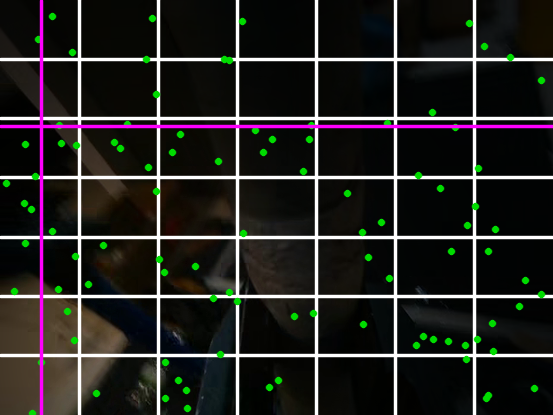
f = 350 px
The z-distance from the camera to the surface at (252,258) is 2.6 inches.
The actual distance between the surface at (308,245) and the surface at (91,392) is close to 43.9 inches.
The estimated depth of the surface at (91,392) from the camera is 36.8 inches.
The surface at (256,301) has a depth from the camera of 2.9 inches.
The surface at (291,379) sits 3.3 inches from the camera.
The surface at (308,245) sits 2.5 inches from the camera.
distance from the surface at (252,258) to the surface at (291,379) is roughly 1.5 inches
